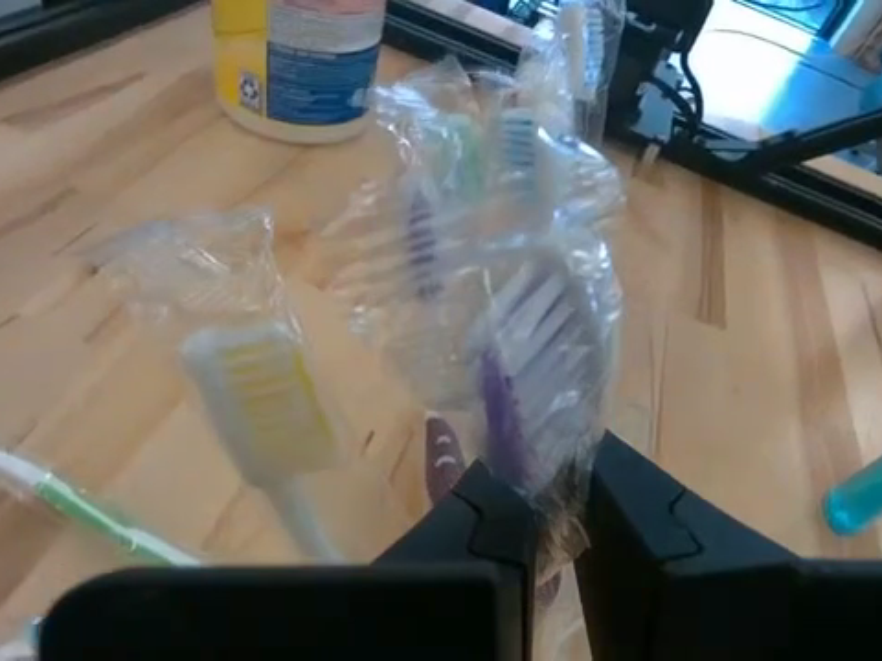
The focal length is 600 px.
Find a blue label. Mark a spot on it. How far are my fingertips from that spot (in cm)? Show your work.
Where the fingertips would meet: at (553, 440), depth ≈ 11.0 cm
Blue label: at (316, 81), depth ≈ 37.8 cm
Ahead = object depth - fingertip depth = 37.8 - 11.0 = 26.8 cm
Right of the fingertips ≈ -12.6 cm
Down from the fingertips ≈ -18.2 cm
Distance = √(ahead² + right² + down²) = √(26.8² + (-12.6)² + (-18.2)²) = 34.8 cm
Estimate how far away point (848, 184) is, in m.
0.596
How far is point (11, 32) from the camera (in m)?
0.379
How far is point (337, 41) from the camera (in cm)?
36.5
